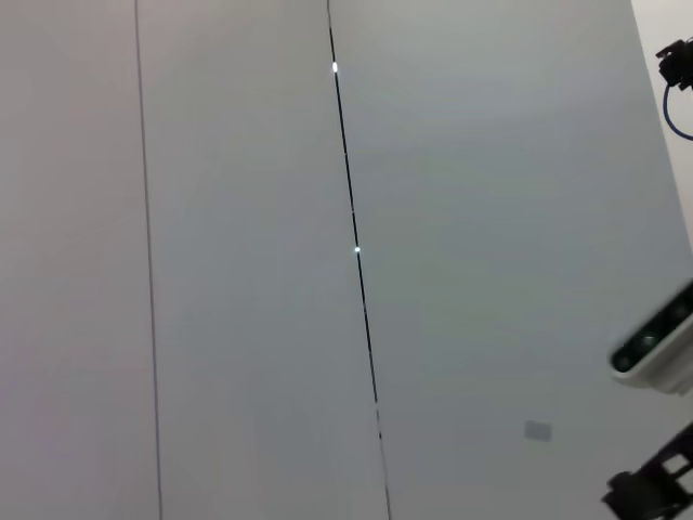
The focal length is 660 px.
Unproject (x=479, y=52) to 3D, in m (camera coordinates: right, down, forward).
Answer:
(0.187, -0.282, 0.889)

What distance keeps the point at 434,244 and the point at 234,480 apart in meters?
0.418

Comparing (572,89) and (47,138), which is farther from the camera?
(572,89)

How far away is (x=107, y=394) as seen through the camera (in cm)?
49.3

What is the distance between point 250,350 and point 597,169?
473mm

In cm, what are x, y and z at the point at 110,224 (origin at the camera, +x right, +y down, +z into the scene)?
(-18.1, -3.0, 52.7)

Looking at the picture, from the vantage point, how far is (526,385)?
0.810m

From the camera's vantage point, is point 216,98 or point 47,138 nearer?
point 47,138

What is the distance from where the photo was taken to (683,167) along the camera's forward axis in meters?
2.326

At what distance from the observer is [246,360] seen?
64.8cm

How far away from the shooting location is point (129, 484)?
0.496 m

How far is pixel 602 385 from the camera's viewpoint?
0.775 m

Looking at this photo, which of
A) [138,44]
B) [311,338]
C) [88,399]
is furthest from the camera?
[311,338]

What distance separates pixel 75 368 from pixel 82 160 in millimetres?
160

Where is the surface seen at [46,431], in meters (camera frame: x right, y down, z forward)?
(-0.194, 0.112, 0.442)

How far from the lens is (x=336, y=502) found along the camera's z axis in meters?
0.749

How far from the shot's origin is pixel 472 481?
822mm

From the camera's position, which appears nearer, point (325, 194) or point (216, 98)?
point (216, 98)

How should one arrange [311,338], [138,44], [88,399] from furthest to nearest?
[311,338] → [138,44] → [88,399]

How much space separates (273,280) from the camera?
0.719 m

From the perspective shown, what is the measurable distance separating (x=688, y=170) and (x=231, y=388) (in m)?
2.196

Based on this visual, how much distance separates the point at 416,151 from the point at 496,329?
26.6 cm

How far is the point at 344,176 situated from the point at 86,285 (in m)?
0.505
